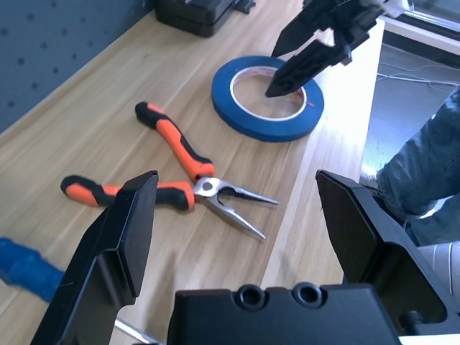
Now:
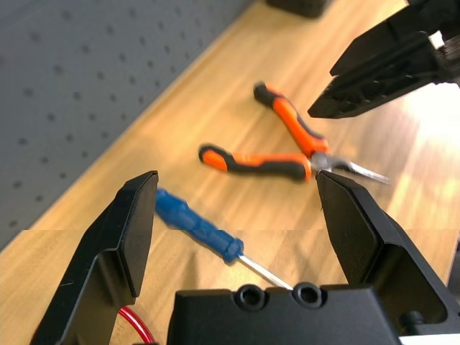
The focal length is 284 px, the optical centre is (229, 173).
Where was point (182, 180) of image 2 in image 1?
[40, 222]
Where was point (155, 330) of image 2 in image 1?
out of view
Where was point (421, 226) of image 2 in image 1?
[309, 246]
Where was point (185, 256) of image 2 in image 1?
[37, 321]
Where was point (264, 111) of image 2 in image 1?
[148, 132]
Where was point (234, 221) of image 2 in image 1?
hidden
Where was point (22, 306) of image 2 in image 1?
out of view
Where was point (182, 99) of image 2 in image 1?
[48, 122]
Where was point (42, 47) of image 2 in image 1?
out of view
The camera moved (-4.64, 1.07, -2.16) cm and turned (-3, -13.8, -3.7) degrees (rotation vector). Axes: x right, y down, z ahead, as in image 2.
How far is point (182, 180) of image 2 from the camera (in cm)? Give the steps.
Same point in image 1: (40, 222)
Lens distortion: small
Without the rotation = (40, 222) rotated by (3, 13.8, 3.7) degrees = (125, 193)
Disparity in x = 125 − 182 = -57 px
Pixels from centre = 125 − 229 = -104 px
Depth = (focal length × move right − pixels from centre × move ahead) / disparity = (284 × (-4.64) − (-104) × (-2.16)) / (-57) = (-1317.76 − 224.64) / (-57) = -1542.4 / (-57) = 27.1 cm
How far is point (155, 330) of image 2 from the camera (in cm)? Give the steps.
Same point in image 1: out of view, so can't triangulate
Estimated depth ≈ 20.5 cm
